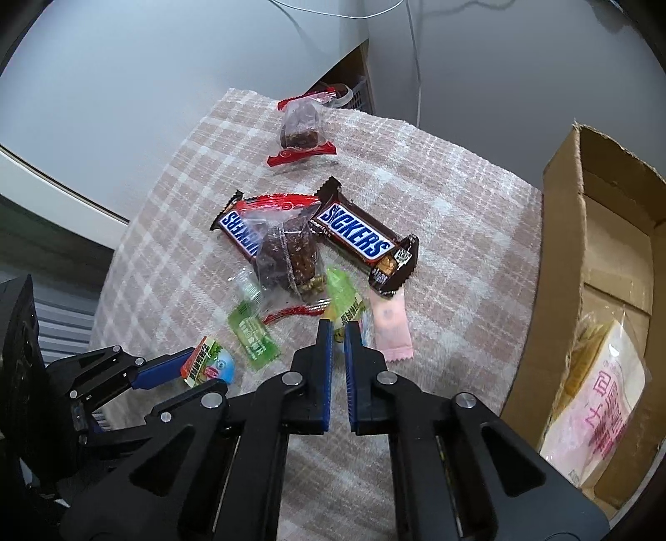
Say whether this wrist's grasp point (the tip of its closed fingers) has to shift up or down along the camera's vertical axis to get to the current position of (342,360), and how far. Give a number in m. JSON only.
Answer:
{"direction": "down", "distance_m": 0.025}

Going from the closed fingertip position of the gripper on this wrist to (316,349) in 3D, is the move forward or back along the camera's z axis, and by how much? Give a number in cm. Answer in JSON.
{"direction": "back", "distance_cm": 3.3}

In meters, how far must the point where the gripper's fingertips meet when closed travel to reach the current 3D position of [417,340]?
0.053

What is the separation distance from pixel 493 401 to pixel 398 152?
0.616 ft

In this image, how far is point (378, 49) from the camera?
461mm

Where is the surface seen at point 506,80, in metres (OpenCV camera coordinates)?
(0.355, -0.377, 0.337)

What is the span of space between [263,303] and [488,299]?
147mm

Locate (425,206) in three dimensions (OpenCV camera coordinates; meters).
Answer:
(0.062, -0.038, 0.165)

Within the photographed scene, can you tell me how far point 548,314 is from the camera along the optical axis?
103 mm

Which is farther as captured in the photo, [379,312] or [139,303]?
[139,303]

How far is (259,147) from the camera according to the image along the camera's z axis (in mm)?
218

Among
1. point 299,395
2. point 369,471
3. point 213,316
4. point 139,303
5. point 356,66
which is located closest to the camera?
point 299,395

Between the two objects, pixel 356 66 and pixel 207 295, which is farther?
pixel 356 66

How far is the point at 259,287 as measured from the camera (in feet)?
0.546

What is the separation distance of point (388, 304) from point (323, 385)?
82mm

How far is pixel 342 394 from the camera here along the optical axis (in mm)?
146

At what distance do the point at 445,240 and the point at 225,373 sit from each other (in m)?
0.170

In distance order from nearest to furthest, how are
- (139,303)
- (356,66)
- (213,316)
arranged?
(213,316)
(139,303)
(356,66)

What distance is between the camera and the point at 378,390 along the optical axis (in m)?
0.074

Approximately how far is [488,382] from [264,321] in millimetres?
153

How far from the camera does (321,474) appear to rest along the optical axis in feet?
0.430

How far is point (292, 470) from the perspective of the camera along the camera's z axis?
135 mm

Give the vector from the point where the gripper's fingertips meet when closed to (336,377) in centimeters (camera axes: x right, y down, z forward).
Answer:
(0.0, 3.6, 2.2)

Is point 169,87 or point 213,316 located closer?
point 213,316

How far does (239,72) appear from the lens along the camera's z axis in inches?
11.04

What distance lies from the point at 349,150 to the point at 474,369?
182 mm

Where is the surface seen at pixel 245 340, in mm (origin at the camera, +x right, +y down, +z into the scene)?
(-62, 55, 168)
